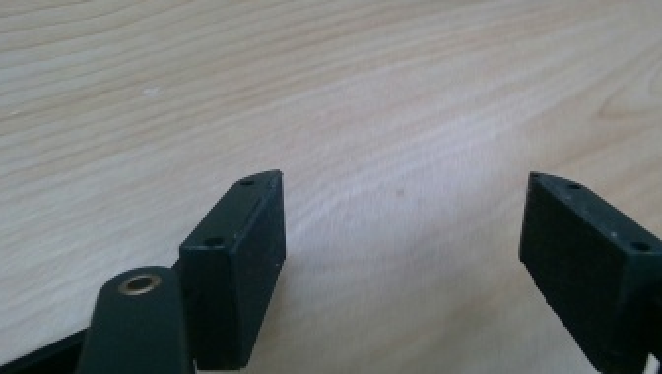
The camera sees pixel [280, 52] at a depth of 15.7 cm.
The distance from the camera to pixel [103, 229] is 11.8 cm.
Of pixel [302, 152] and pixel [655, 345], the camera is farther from pixel [302, 152].
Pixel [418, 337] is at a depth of 10.8 cm.
